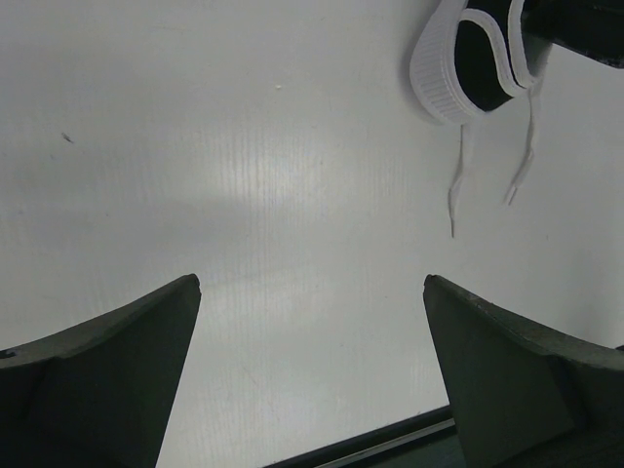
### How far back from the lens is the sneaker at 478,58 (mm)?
250 mm.

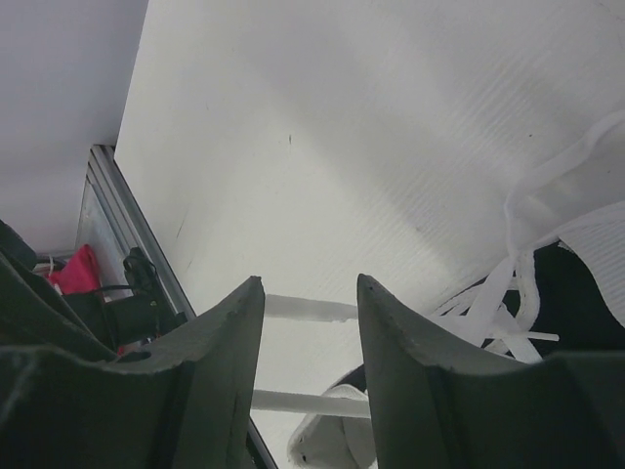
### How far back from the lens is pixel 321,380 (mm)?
334 mm.

